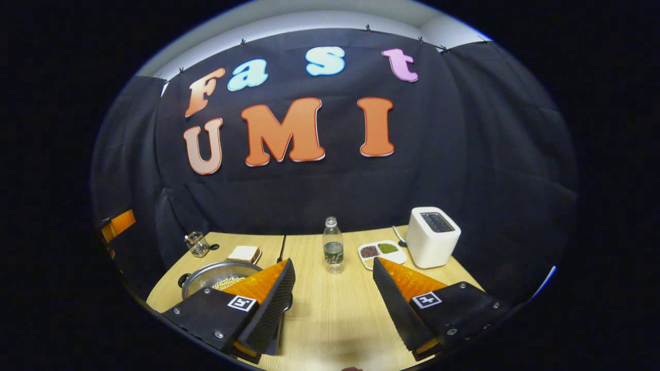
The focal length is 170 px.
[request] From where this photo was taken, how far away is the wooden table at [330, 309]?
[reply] 31.2 centimeters
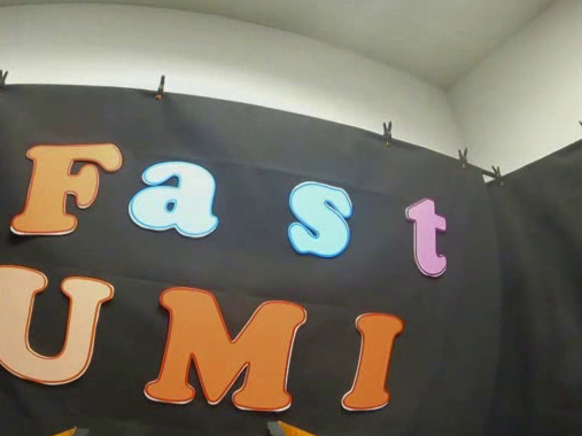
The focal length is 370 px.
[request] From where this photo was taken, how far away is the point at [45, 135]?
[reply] 91.4 centimeters
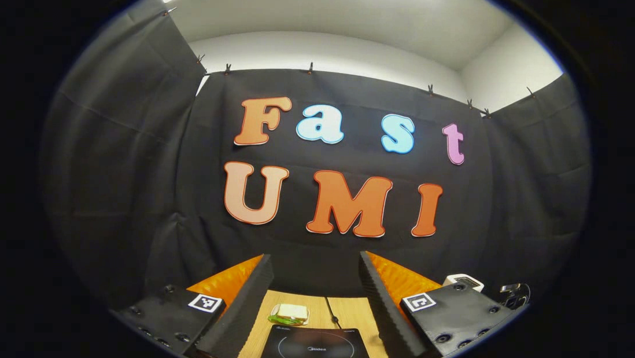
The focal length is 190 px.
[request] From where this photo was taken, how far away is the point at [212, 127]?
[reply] 86.1 centimeters
